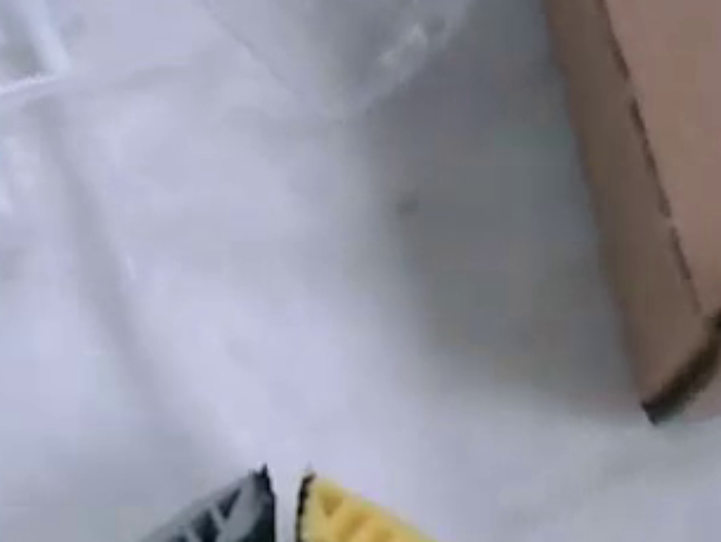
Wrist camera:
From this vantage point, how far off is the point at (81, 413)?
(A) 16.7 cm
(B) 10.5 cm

A

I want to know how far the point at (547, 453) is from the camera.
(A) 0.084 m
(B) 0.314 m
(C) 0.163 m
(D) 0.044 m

C

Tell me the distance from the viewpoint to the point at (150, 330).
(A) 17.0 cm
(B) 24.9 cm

A

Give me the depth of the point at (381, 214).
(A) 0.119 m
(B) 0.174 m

B

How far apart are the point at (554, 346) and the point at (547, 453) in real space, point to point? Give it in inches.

0.7 in

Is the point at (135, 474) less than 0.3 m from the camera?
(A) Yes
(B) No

A

